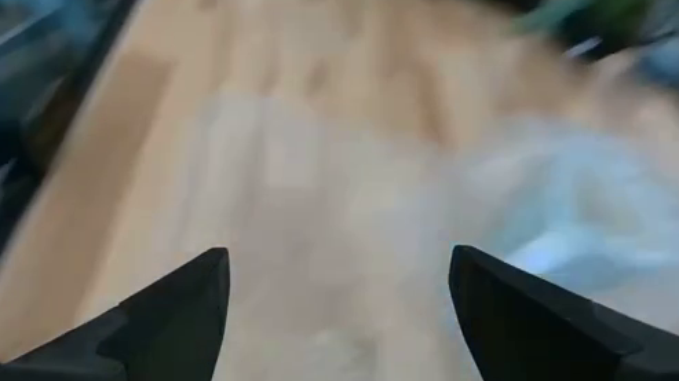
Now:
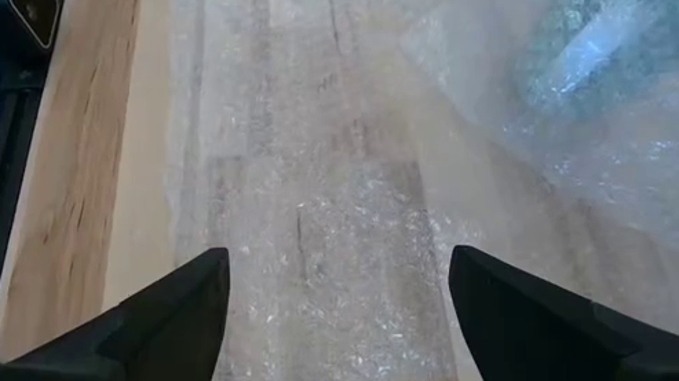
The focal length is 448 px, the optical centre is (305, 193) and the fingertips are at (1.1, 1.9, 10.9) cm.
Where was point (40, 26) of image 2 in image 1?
[42, 147]
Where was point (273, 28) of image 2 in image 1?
[264, 184]
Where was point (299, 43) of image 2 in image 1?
[286, 198]
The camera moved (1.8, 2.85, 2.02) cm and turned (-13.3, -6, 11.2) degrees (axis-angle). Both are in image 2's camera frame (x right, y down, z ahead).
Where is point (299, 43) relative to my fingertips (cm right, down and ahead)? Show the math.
In image 1: (286, 198)
Lens distortion: small
Without the rotation = (286, 198) rotated by (13.3, 6, -11.2) degrees = (324, 92)
Shift in y = 92 - 43 = 49 px
Pixels from centre = 92 - 193 = -101 px
Depth = (focal length · move down - pixels from centre · move ahead) / shift = (448 · 2.85 - (-101) · 2.02) / 49 = (1276.8 - (-204.02)) / 49 = 1480.82 / 49 = 30.2 cm
Right of the camera = (x - centre x) · depth / focal length = (299 - 305) · 30.2 / 448 = -0.4 cm
Down from the camera = (y - centre y) · depth / focal length = (43 - 193) · 30.2 / 448 = -10.1 cm
Offset = (right, down, depth) - fingertips = (-0.4, -10.1, 30.2) - (1.1, 1.9, 10.9) = (-1.5, -12.0, 19.3) cm
Between the fingers? no
